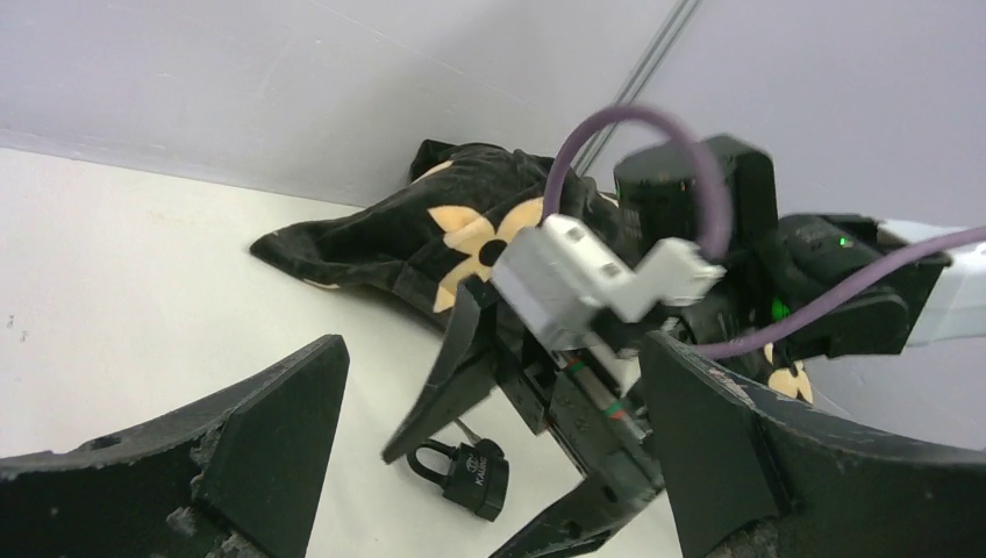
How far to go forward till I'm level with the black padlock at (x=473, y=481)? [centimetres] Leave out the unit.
5.2
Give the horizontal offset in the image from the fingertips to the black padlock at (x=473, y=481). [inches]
0.8 left
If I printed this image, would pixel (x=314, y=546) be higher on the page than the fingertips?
no
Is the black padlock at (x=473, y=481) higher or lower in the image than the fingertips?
lower
